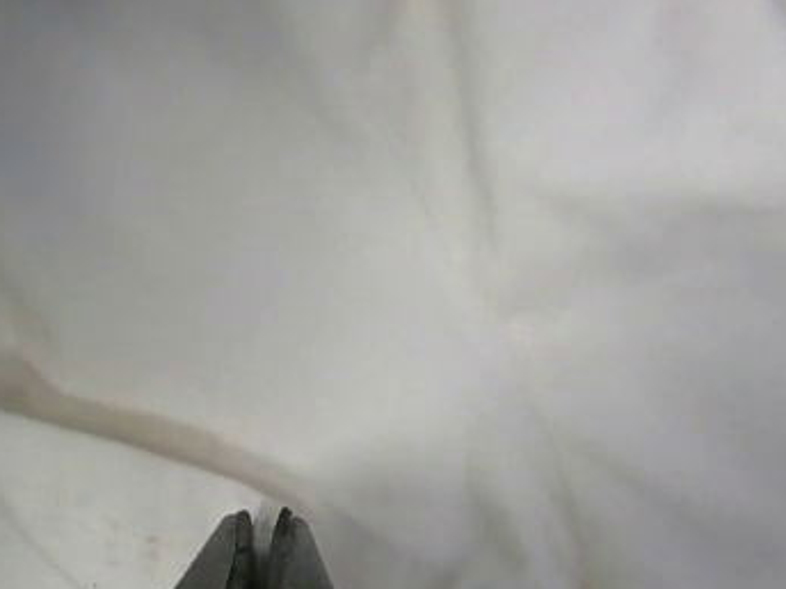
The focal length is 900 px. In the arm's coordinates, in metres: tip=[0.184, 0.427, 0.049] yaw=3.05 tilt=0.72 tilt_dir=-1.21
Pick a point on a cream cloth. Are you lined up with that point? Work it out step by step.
Cream cloth: pixel (506, 229)
Spot straight below the gripper: (325, 489)
Gap right in the image ≈ 0.032 m
Gap up in the image ≈ 0.050 m
Image right, in the arm's axes = (cos(yaw), sin(yaw)) = (cos(3.05), sin(3.05)) = (-0.996, 0.091)
Image up, in the arm's axes = (-sin(yaw), cos(yaw)) = (-0.091, -0.996)
Move = gap right × image right + gap up × image up = 0.032 × (-0.996, 0.091) + 0.050 × (-0.091, -0.996) = (-0.036, -0.047) m
Goal = tip + move = (0.184, 0.427) + (-0.036, -0.047) = (0.148, 0.380) m
Distance to move = √((-0.036)² + (-0.047)²) = 0.059 m
Lined up (within 0.02 m)? 0.059 ≥ 0.02, so no
